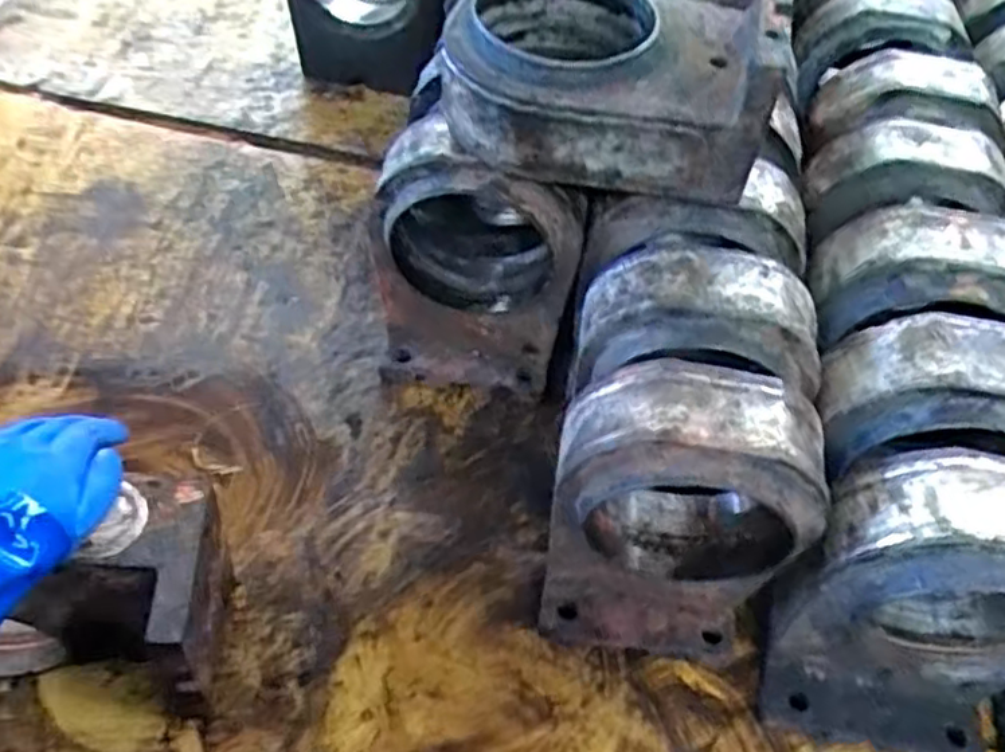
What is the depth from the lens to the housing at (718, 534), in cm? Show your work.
Opposite edges: (679, 360), (679, 656)
True size across the view ≈ 27.1 cm
Size in pixels = 656 - 360 = 296 px
Focal length ≈ 840 px
Depth = focal length × true size / size in pixels = 840 × 27.1 / 296 = 76.9 cm
